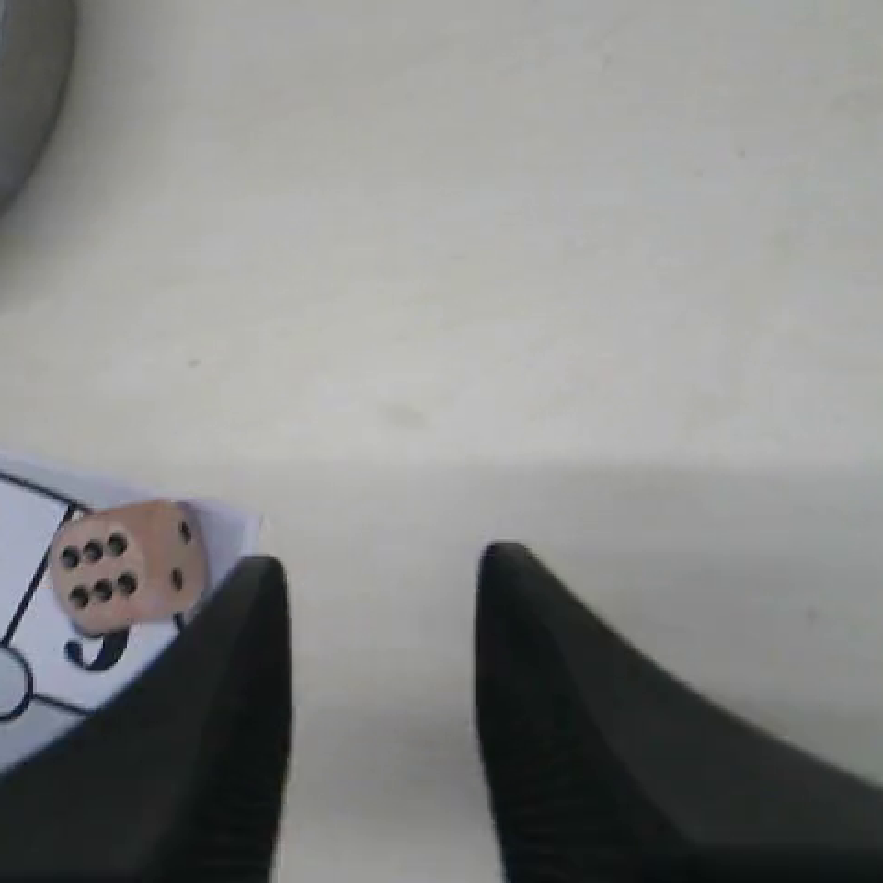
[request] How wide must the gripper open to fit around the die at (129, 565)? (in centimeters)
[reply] 2.7
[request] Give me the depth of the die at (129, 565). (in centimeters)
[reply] 21.7
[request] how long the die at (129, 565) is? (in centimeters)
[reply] 3.8
